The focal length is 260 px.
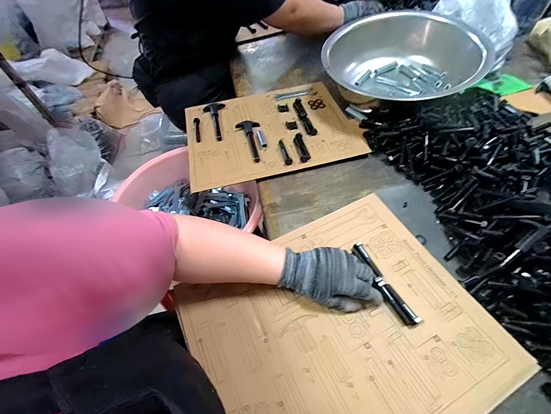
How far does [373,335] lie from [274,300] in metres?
0.140

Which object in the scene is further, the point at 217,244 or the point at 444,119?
the point at 444,119

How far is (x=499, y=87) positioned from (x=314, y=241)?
2.241 feet

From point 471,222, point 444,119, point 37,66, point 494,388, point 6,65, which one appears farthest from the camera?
point 37,66

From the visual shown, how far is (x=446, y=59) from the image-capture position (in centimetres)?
61.6

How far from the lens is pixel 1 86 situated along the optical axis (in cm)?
142.0

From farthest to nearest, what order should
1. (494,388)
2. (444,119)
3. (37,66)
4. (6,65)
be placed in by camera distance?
(37,66), (6,65), (444,119), (494,388)

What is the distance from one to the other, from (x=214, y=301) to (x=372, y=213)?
301mm

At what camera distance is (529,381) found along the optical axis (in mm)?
317

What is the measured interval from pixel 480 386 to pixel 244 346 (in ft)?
0.939

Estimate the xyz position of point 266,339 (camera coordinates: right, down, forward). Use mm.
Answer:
(-12, 179, 348)

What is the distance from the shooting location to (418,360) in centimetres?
32.6

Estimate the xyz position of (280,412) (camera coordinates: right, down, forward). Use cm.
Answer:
(0.5, 23.9, 30.2)

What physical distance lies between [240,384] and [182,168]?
1.867 feet

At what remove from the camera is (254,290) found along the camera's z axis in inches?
15.26

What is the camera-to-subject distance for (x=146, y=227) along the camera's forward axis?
11.43 inches

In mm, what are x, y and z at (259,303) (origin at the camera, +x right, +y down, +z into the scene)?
(-24, 140, 376)

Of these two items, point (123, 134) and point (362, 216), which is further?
point (123, 134)

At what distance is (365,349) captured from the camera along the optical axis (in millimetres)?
336

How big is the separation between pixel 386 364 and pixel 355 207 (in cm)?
24.3

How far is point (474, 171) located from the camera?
43.6cm

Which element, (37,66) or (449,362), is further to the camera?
(37,66)

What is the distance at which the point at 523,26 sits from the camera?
741 millimetres
